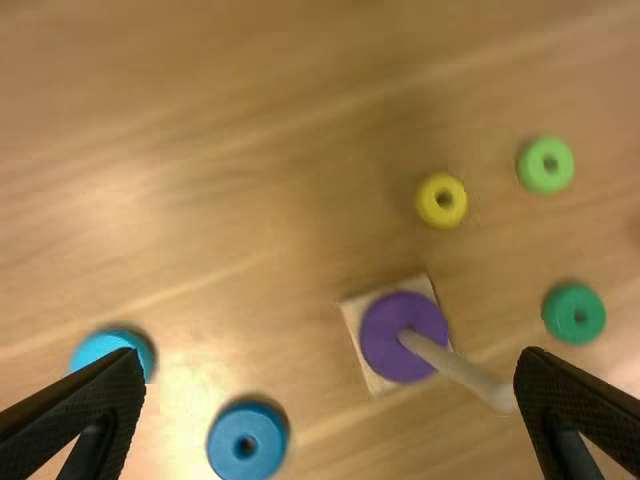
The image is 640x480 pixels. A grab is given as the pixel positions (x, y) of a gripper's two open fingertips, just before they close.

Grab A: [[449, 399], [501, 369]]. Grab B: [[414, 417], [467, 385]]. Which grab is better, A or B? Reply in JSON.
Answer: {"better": "A", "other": "finger_hits_object"}

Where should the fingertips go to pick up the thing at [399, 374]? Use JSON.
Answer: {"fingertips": [[446, 389], [498, 367]]}

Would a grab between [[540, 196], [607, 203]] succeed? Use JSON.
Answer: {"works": false, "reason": "finger_hits_object"}

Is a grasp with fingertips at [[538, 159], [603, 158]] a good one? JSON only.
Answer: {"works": false, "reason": "finger_hits_object"}

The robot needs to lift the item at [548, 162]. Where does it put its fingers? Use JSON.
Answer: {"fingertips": [[526, 133], [553, 202]]}

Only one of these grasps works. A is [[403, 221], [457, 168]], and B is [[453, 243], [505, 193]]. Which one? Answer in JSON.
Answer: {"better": "A", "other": "misses"}

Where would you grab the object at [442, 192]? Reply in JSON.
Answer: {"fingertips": [[422, 169], [451, 237]]}

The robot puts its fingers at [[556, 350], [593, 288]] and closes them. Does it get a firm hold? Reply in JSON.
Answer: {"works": true}

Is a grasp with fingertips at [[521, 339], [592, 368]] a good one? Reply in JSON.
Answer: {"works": false, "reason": "misses"}

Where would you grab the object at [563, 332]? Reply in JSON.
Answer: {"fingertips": [[565, 353], [572, 274]]}

